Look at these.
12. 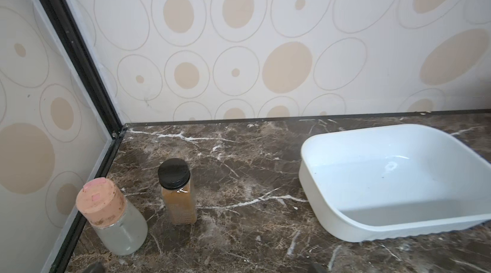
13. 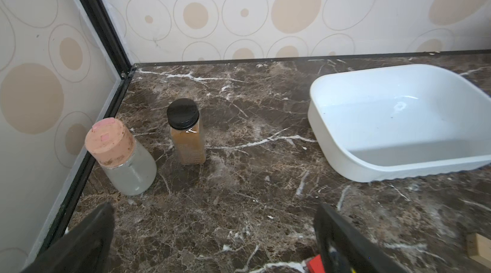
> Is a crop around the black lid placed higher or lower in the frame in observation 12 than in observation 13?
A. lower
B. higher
A
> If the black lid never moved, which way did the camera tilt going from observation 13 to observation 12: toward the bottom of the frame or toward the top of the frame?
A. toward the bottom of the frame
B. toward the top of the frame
B
